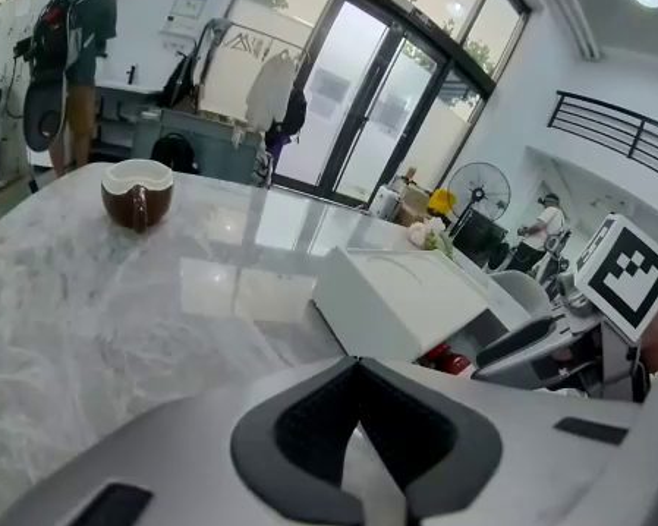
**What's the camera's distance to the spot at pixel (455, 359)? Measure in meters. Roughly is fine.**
0.22 meters, roughly.

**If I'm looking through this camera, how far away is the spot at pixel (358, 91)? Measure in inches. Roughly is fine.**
Roughly 90 inches from the viewpoint.

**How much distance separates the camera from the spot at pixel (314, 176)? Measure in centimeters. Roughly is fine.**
I'd say 289 centimeters.

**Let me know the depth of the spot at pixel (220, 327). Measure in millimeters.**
It's 202 millimeters away.

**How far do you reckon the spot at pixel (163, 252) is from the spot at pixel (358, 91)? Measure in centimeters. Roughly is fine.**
Somewhere around 296 centimeters.

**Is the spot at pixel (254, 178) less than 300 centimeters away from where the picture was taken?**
yes

